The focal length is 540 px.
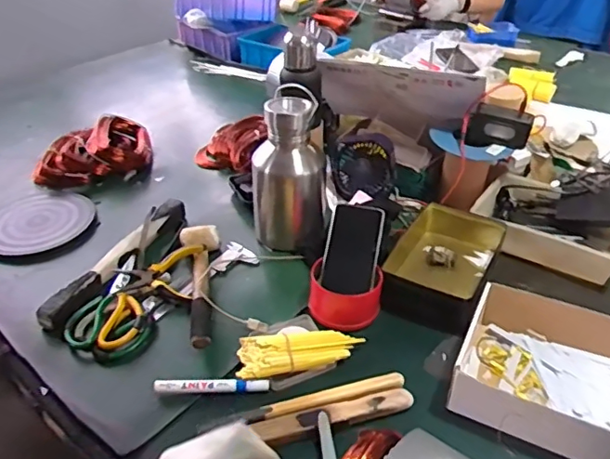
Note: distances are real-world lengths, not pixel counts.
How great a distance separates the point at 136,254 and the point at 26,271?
0.630 feet

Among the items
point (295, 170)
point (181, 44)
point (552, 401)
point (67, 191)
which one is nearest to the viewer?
point (552, 401)

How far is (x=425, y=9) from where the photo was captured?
74.94 inches

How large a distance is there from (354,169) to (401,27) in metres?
1.178

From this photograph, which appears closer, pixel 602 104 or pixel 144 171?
pixel 144 171

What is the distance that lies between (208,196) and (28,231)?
34.7 centimetres

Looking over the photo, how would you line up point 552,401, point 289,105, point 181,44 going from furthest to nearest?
1. point 181,44
2. point 289,105
3. point 552,401

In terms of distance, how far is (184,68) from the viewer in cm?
174.8

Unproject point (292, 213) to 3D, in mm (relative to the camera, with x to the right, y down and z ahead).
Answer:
(-22, -28, 923)

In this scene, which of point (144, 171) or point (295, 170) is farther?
point (144, 171)

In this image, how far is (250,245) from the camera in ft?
3.547

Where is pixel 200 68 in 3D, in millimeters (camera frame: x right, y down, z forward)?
(-322, -494, 1667)

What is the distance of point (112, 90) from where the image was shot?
164.8 cm

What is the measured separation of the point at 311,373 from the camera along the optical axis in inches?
28.34

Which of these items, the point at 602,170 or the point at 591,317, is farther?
the point at 602,170

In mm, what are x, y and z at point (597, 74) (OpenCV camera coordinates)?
(860, -455, 1579)

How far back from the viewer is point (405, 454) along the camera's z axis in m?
0.417

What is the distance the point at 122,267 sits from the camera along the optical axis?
0.890 meters

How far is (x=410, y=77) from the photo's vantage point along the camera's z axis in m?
0.972

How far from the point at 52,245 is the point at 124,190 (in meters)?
0.204

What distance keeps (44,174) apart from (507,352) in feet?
3.107

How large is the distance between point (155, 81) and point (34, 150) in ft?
1.665

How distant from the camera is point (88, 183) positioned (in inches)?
44.95
